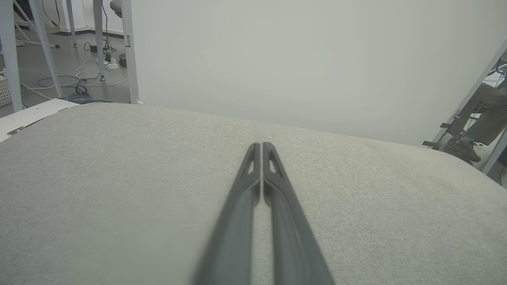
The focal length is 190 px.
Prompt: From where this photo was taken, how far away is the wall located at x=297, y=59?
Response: ~24.0 inches

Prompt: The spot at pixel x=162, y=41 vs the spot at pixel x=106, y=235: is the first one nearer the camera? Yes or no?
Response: no

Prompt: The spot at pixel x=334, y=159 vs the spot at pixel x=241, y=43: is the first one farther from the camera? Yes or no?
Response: no

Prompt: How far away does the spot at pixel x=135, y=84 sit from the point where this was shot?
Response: ~25.7 inches

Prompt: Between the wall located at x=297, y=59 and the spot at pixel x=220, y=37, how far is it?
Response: ~9.6 inches

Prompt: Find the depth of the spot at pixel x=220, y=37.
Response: ~22.6 inches

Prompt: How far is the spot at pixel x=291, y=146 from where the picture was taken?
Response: ~14.9 inches

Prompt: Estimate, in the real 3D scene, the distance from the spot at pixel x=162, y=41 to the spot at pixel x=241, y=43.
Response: ~9.4 inches

